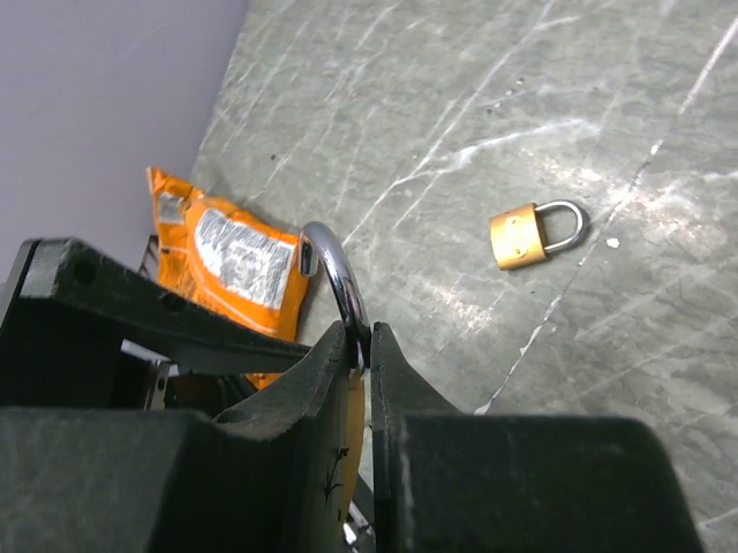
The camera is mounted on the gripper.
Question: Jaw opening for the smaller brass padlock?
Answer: 0.033 m

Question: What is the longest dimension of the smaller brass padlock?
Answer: 0.059 m

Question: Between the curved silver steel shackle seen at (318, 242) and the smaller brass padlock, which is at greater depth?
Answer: the smaller brass padlock

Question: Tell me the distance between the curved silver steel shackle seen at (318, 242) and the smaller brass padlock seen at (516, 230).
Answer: 0.180 m

